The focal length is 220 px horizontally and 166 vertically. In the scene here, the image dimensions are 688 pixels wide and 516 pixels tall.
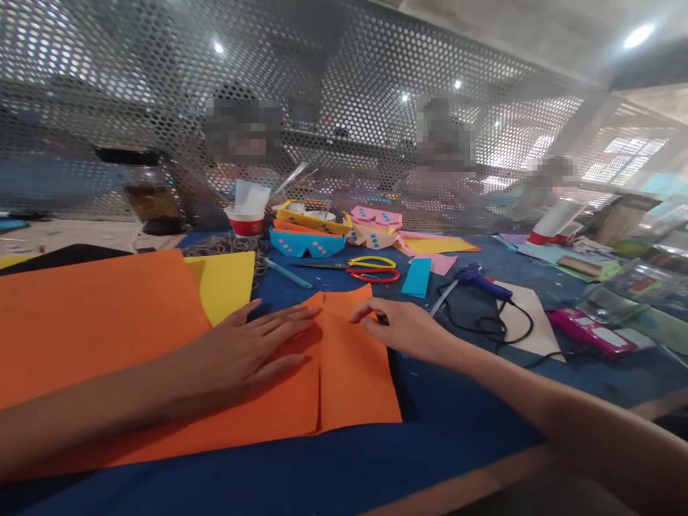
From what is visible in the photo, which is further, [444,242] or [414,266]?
[444,242]

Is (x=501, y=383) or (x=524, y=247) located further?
(x=524, y=247)

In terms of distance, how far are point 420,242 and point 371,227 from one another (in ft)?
0.537

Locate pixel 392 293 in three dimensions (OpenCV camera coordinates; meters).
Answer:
(0.086, 0.082, 0.379)

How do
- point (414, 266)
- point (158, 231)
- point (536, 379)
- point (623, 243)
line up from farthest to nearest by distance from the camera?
1. point (623, 243)
2. point (158, 231)
3. point (414, 266)
4. point (536, 379)

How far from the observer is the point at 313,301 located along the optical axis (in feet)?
1.129

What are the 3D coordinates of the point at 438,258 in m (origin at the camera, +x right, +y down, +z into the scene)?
(0.223, 0.001, 0.504)

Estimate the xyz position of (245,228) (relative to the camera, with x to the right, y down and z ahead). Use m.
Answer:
(-0.194, -0.078, 0.487)

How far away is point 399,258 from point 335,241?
0.152m

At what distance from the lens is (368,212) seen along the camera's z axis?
0.543 metres

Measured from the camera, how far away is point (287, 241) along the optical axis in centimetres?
45.3

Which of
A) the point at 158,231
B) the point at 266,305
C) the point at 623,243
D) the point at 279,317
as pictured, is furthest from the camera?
the point at 623,243

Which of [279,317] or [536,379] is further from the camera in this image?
[279,317]

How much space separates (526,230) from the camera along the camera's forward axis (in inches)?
31.37

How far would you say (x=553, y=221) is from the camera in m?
0.598

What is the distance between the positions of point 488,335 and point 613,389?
0.158 metres

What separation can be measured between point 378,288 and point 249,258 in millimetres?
228

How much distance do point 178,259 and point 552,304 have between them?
0.654 meters

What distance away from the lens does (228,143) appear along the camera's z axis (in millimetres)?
983

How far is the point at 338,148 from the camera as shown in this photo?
2094mm

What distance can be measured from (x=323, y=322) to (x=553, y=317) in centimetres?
38.2

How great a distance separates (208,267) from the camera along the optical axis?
39.1cm

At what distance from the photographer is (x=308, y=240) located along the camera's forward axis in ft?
1.481
